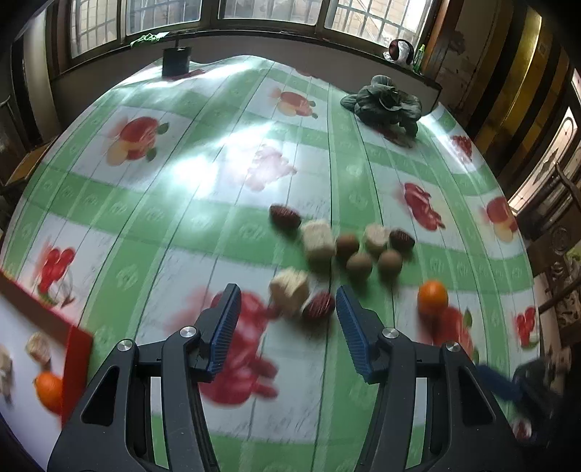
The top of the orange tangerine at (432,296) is 0.026 m above the table.
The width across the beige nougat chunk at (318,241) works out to 0.025 m.
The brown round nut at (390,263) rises 0.020 m from the table.
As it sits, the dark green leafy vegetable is 0.082 m tall.
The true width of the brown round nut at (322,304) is 0.023 m.
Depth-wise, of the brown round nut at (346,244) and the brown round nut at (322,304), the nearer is the brown round nut at (322,304).
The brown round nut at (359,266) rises 0.020 m from the table.
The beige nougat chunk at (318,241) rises 0.025 m from the table.
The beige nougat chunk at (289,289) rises 0.027 m from the table.
